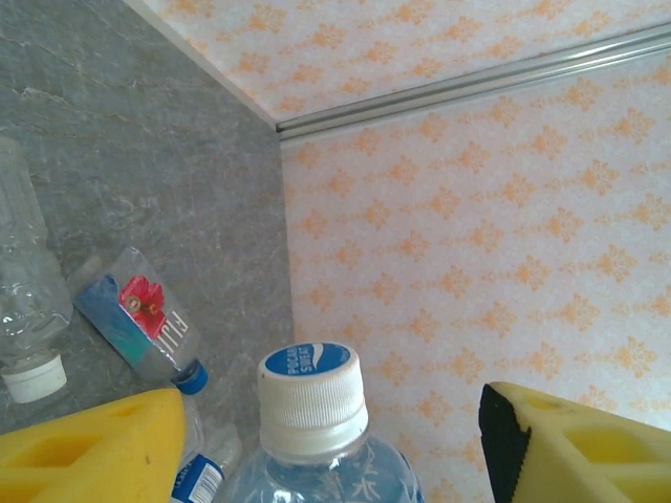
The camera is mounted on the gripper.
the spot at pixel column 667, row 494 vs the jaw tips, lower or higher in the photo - lower
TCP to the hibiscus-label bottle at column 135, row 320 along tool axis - 0.197 m
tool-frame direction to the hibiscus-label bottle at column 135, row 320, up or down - down
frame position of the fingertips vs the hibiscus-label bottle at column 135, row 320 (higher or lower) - lower
